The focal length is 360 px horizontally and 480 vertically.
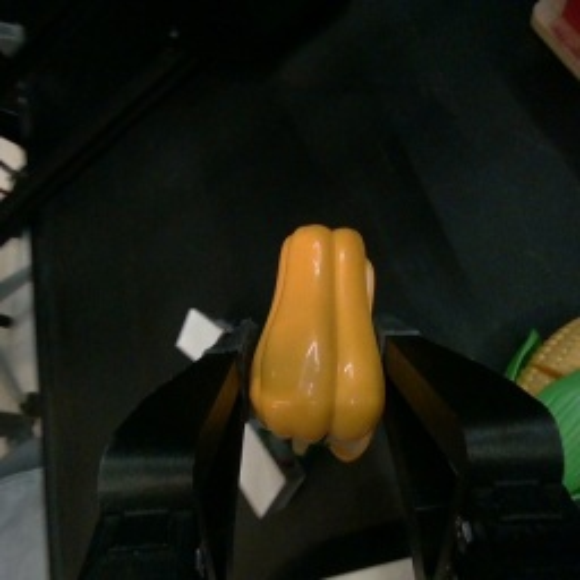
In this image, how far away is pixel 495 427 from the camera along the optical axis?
0.07 metres

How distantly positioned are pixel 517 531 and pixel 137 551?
7.1cm

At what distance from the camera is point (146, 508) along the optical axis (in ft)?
0.23

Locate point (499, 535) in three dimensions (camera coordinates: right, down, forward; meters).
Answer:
(0.039, 0.034, 0.065)

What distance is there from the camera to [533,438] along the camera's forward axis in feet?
0.23

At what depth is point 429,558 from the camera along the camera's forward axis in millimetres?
98

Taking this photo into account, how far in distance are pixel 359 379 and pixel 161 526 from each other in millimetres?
61

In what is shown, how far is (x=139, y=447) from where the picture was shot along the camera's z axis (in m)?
0.07

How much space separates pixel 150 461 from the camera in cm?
7.1

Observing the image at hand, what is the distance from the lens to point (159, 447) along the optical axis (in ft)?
0.24

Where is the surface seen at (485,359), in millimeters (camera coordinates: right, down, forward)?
(108, 28, 194)

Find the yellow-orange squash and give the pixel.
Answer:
(316, 336)

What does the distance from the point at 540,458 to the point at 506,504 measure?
0.033 ft

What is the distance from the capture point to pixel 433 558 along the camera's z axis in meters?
0.10

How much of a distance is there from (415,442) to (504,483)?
1.63 inches
